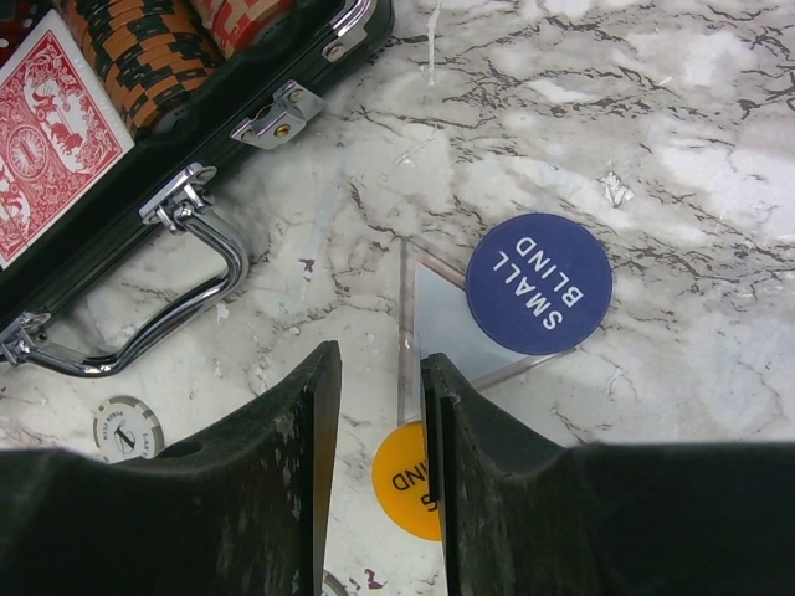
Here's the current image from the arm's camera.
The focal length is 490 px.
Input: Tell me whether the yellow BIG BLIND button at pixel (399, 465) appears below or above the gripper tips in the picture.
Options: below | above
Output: below
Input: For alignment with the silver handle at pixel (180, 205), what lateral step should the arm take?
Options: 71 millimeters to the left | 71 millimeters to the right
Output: 71 millimeters to the left
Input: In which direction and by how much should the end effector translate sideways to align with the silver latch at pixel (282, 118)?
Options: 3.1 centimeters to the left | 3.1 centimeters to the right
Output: 3.1 centimeters to the left
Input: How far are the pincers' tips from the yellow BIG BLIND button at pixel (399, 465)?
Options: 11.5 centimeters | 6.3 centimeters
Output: 6.3 centimeters
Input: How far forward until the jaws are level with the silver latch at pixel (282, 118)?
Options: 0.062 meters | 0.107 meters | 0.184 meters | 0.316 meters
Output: 0.062 meters
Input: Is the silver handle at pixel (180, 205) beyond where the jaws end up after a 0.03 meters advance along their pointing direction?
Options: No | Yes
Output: Yes
